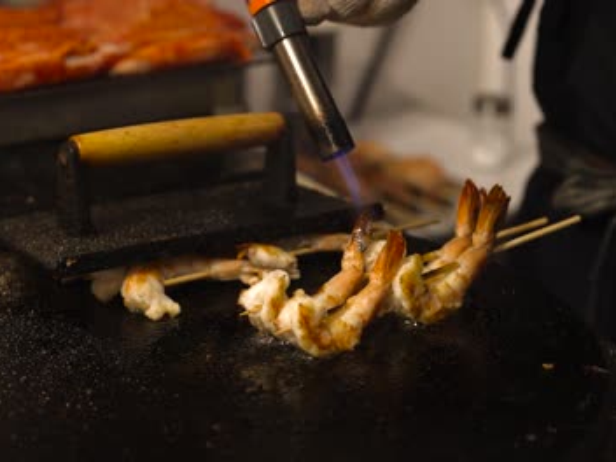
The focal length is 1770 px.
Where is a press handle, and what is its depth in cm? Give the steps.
Position in the image: (177, 139)
Edges: (72, 147), (284, 125)
Apparent size = √((284 − 72)² + (147 − 125)²) = 213 px
True size ≈ 11.0 cm
Depth = focal length × true size ÷ apparent size = 1770 × 11.0 ÷ 213 = 91.4 cm
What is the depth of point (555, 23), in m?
1.123
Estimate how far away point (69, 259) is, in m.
0.850
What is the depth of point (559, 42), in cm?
113.1
